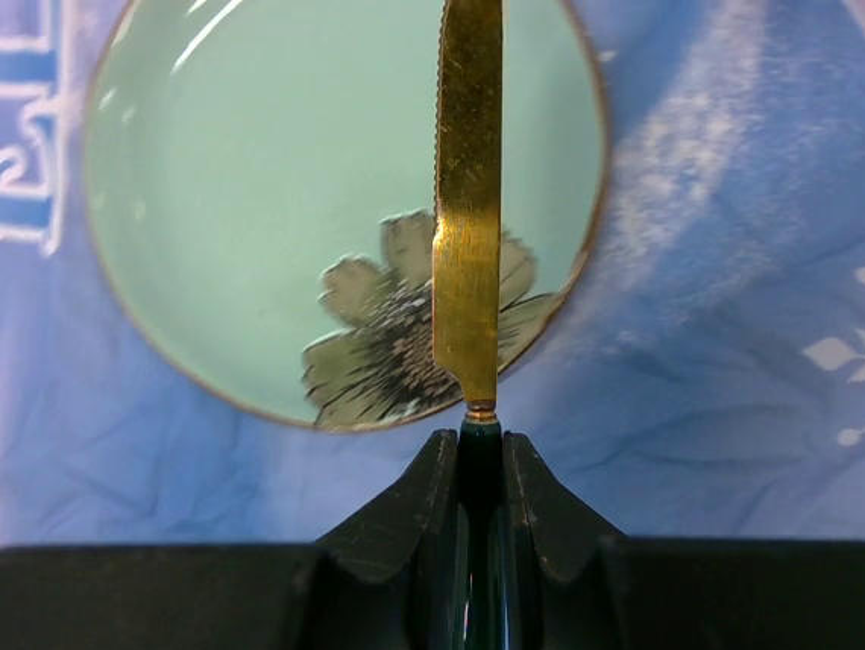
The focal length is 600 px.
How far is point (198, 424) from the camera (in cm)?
24.7
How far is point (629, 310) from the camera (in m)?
0.22
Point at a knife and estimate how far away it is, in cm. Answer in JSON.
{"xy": [468, 228], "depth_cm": 12.2}
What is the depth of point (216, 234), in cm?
23.8
